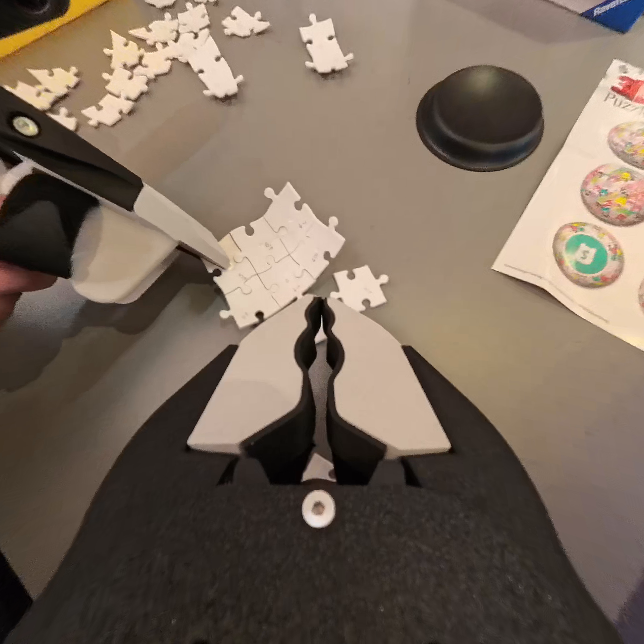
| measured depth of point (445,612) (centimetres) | 3.9 |
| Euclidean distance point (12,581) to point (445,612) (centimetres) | 24.0 |
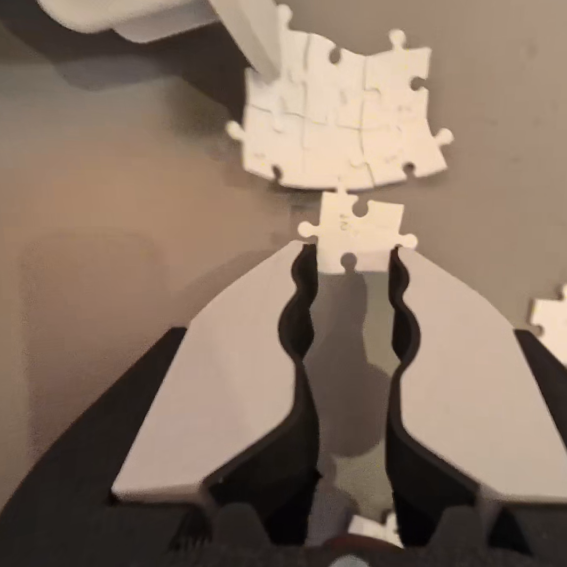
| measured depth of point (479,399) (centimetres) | 7.2 |
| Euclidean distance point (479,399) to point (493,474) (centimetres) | 1.5 |
